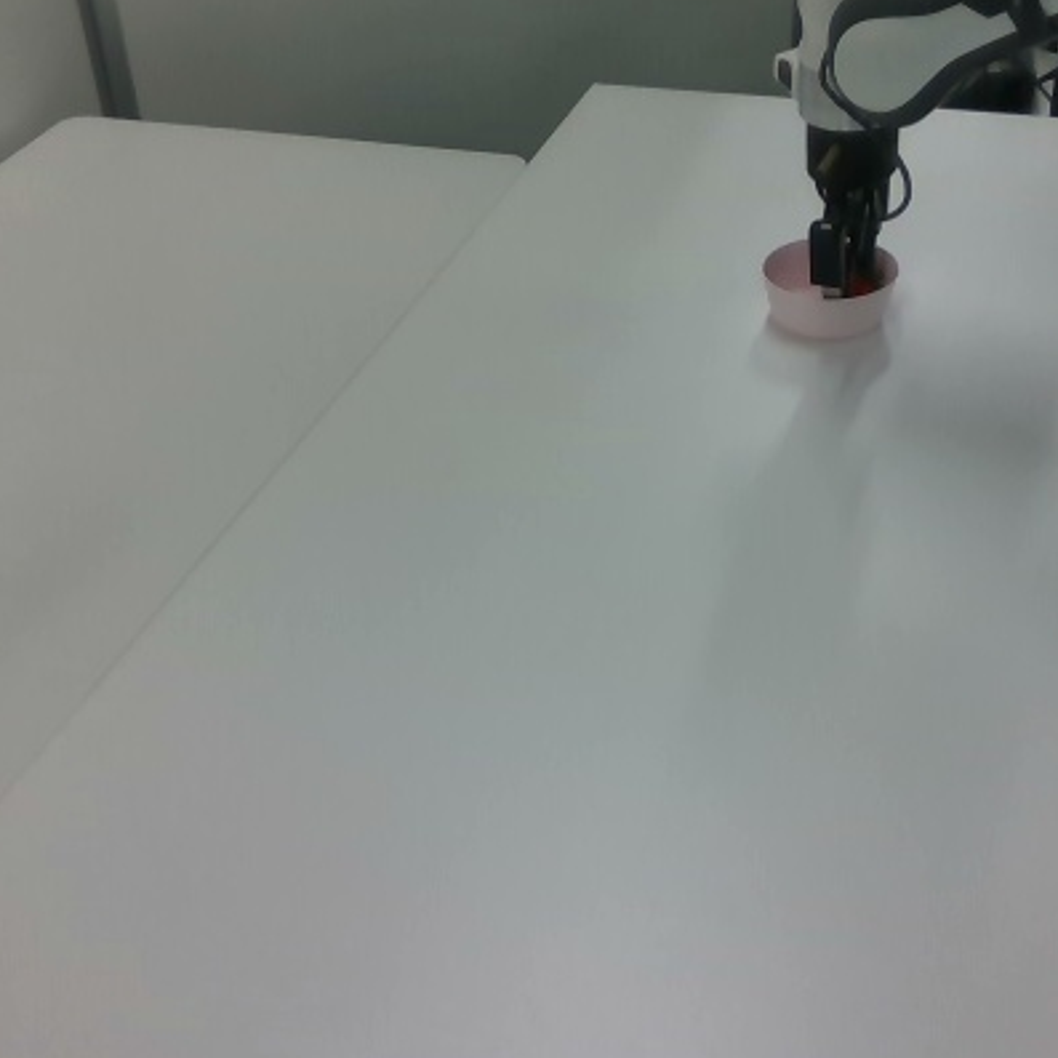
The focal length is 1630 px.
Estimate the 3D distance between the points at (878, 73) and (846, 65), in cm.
2.6
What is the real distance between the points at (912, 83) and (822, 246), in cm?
22.2
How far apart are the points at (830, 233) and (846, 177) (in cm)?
4.7
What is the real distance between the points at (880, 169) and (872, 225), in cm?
9.8
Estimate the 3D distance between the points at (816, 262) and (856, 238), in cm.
4.3
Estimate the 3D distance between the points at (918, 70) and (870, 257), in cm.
33.1
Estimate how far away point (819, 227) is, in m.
1.328
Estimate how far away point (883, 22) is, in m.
1.121
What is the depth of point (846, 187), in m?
1.328
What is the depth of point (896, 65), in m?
1.125
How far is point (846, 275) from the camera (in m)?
1.368
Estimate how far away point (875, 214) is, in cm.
139.4
